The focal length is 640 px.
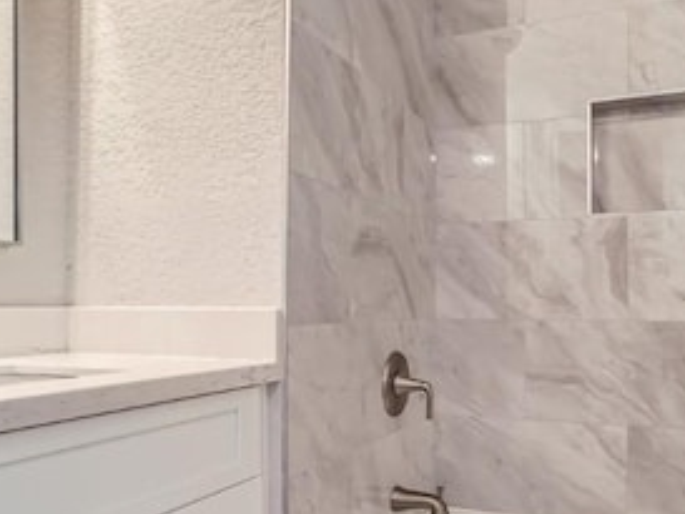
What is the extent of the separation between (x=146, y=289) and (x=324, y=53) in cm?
67

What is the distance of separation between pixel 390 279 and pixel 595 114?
0.83 meters

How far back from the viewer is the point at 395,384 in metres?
1.75

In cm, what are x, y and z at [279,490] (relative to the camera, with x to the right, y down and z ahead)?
(-12, 48, 129)

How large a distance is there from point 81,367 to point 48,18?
0.87 metres

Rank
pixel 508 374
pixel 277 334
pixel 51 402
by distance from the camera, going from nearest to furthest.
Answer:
pixel 51 402 < pixel 277 334 < pixel 508 374

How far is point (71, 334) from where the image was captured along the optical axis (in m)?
1.59

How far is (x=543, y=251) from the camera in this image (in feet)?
6.35

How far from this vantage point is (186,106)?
1477 mm

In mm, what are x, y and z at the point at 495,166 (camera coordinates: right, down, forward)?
(497, -279, 2026)

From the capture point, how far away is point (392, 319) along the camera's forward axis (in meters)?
1.80

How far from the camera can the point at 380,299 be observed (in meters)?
1.73

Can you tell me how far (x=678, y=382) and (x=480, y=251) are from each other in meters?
0.70

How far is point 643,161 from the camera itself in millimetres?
1844

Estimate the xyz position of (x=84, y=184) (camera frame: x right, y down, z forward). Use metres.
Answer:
(-0.60, -0.16, 1.61)

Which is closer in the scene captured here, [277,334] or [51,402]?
[51,402]

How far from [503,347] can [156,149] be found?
1158 millimetres

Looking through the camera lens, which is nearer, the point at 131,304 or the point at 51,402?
the point at 51,402

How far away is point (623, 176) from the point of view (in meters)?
1.87

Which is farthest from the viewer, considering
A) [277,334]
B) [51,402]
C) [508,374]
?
[508,374]

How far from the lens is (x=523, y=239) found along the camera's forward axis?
1.97 metres

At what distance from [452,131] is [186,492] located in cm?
145

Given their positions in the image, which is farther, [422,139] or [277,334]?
[422,139]
